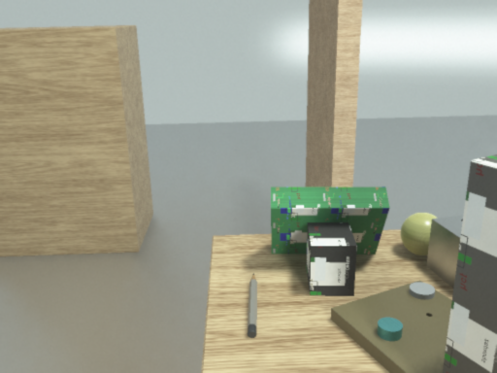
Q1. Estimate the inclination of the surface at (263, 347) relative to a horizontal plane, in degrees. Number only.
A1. 0

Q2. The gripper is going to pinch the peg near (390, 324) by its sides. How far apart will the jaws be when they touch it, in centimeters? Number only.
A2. 2.3

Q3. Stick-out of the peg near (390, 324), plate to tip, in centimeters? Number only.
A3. 1.1

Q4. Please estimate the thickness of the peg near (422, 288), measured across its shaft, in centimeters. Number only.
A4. 2.6

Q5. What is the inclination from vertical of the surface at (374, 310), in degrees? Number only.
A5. 90

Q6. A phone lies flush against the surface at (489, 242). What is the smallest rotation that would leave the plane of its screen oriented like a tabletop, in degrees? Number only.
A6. 90

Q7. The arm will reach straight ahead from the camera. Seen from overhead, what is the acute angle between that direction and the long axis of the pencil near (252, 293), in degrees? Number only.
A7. 2

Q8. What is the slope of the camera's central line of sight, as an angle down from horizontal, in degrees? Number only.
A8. 19

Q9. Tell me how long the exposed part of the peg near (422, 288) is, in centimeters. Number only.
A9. 0.6

